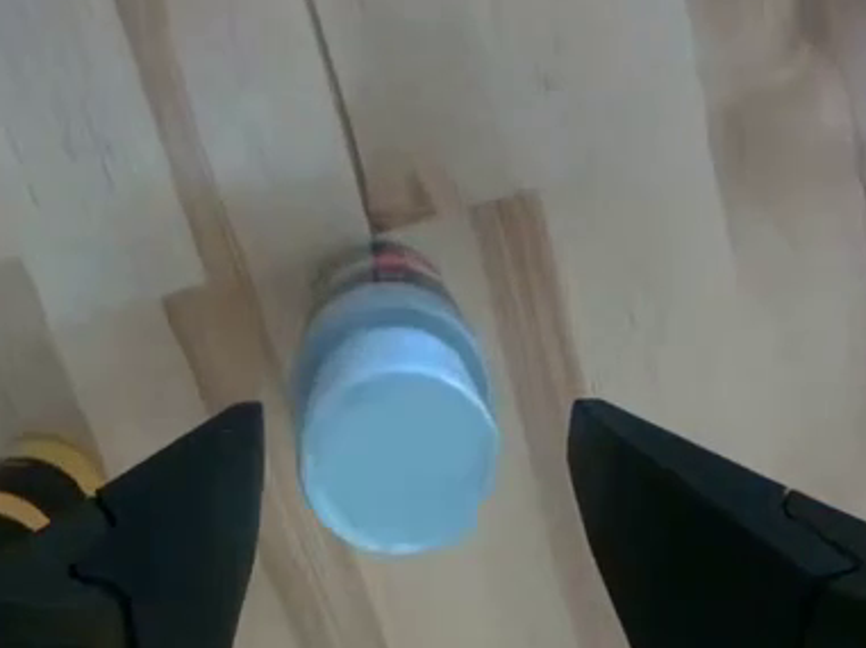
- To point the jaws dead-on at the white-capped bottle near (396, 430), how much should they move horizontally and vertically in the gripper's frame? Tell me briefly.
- 0.6 centimeters left and 0.8 centimeters up.
